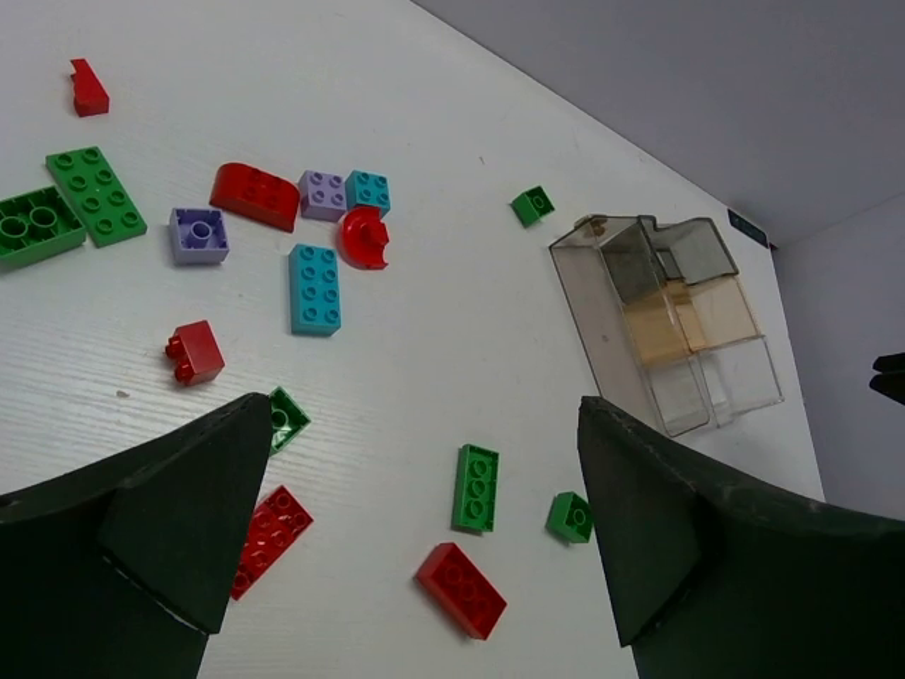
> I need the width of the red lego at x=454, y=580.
roughly 3.6 centimeters
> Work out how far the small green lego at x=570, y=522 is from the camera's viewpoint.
roughly 46.9 centimeters
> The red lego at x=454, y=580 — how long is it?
roughly 6.9 centimeters
